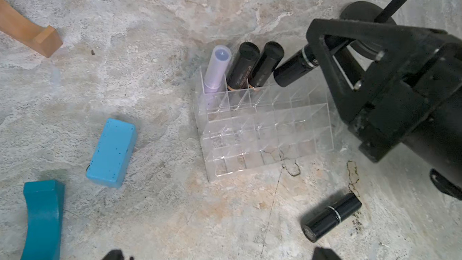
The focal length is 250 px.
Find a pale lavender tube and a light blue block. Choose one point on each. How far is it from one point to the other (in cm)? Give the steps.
Pale lavender tube: at (221, 55), depth ~ 21.6 cm
Light blue block: at (107, 169), depth ~ 22.7 cm
Gap across the image ~ 14.2 cm
Depth gap = 22.7 - 21.6 = 1.1 cm
Straight-line distance = sqrt(gap across the image**2 + depth gap**2) = sqrt(14.2**2 + 1.1**2) = 14.2 cm
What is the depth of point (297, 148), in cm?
31.6
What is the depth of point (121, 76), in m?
0.29
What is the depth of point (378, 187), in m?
0.32
